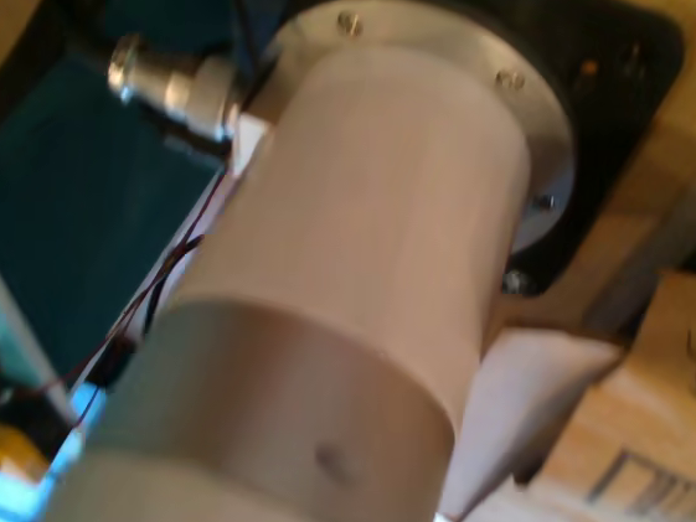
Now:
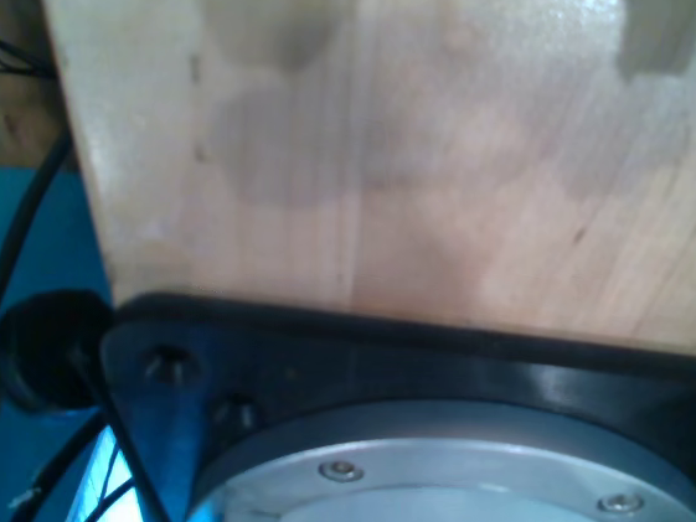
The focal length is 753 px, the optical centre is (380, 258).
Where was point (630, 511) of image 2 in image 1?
[516, 88]
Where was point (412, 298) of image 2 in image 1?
out of view
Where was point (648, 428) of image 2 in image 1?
[538, 31]
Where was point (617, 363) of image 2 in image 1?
out of view
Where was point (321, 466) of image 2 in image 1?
[340, 16]
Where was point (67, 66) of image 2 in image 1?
out of view
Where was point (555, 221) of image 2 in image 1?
out of view
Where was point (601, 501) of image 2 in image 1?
[498, 76]
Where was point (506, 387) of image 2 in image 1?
out of view
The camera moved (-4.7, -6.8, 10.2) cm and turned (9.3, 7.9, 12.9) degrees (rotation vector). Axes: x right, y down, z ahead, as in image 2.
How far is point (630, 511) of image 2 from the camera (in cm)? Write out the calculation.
Same point in image 1: (516, 88)
Lens distortion: small
With the camera's turn undone = (516, 88) rotated by (-9.3, -7.9, -12.9) degrees = (383, 200)
Shift in y = 200 - 511 = -311 px
Pixels from centre = 200 - 258 = -58 px
Depth = (focal length · move down - pixels from centre · move ahead) / shift = (753 · (-6.8) - (-58) · 10.2) / (-311) = (-5120.4 - (-591.6)) / (-311) = -4528.8 / (-311) = 14.6 cm
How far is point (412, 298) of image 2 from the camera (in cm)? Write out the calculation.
Same point in image 1: out of view, so can't triangulate
Depth ≈ 13.0 cm
